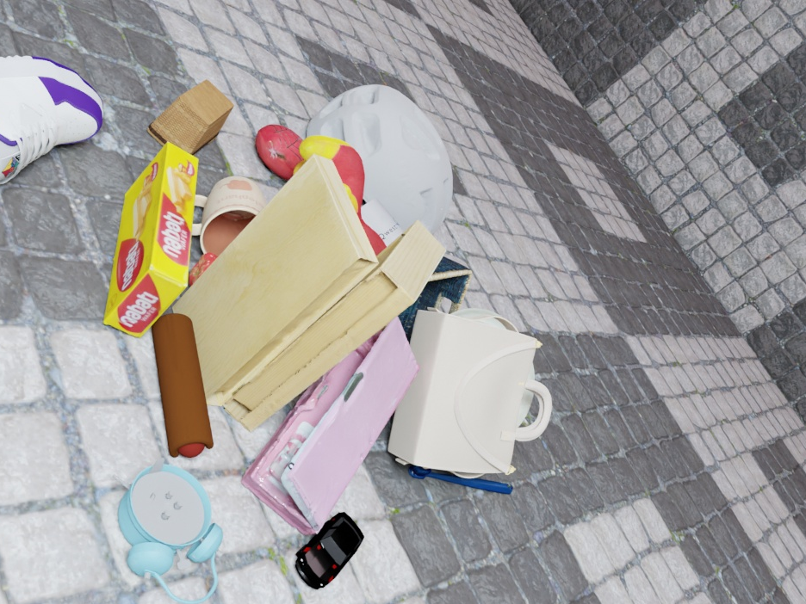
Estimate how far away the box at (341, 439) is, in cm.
80.7
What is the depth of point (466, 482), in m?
0.997
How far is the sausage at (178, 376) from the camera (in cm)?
75.6
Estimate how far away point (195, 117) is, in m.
0.988
